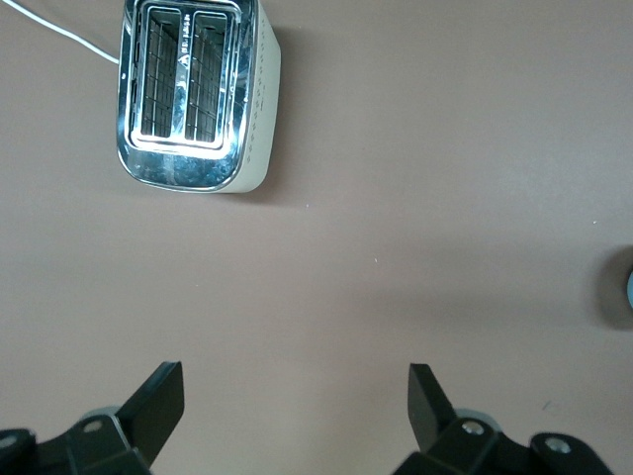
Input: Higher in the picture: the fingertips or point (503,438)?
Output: The fingertips.
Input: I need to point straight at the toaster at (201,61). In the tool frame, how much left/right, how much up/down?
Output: 5 in to the left; 10 in up.
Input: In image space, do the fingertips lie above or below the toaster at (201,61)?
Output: Below.
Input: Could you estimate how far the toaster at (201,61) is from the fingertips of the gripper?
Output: Approximately 17 in.
